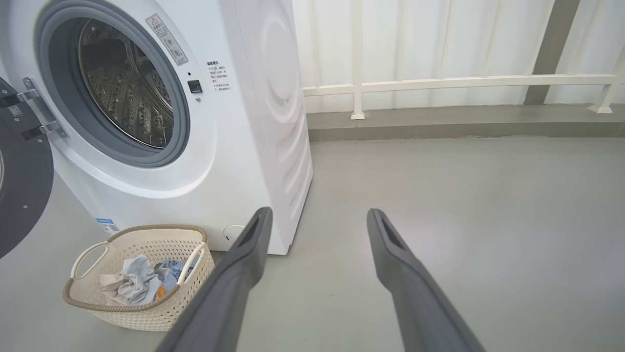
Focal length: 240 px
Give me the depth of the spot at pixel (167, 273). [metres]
Roughly 0.600 m.

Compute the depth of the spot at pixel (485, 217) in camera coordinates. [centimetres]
Roughly 67.6 cm.

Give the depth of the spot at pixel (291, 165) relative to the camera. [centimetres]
Roughly 67.1 cm.

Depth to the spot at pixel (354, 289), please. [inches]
Roughly 21.4 in.

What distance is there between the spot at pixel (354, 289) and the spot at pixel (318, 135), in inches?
Roughly 32.2 in.

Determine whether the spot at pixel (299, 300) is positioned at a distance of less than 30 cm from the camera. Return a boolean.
False

